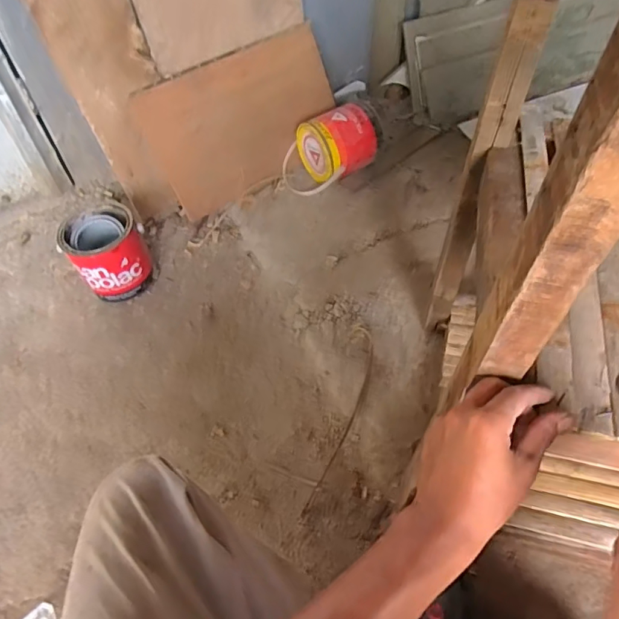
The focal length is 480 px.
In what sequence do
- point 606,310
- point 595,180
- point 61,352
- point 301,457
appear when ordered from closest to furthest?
point 595,180 < point 606,310 < point 301,457 < point 61,352

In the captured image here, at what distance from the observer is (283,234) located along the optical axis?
1.08 m

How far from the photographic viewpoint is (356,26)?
4.109 feet

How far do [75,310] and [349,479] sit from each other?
0.69 metres

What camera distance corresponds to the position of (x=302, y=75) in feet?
3.81

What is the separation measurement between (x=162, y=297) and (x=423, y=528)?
2.774ft

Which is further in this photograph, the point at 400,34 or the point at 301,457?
the point at 400,34

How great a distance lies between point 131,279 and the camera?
1.02 meters

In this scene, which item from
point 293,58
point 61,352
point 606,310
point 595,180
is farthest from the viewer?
point 293,58

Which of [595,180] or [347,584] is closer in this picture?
[595,180]

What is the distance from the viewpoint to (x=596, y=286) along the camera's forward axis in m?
0.45

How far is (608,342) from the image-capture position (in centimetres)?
41.8

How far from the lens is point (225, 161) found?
116.6 cm

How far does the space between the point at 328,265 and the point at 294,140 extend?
37.3 centimetres

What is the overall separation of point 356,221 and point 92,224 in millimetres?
570

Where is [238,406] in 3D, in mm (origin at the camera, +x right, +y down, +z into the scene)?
(-133, 180, 896)

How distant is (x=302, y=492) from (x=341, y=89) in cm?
104.8

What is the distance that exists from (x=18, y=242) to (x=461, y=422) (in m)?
1.19

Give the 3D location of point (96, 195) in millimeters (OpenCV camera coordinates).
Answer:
(-559, -299, 1266)

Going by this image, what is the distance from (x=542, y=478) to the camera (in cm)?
70.3

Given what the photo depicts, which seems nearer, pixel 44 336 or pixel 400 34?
pixel 44 336

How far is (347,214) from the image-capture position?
3.692 ft

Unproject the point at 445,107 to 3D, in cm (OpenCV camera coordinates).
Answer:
(36.3, -54.0, 128.4)
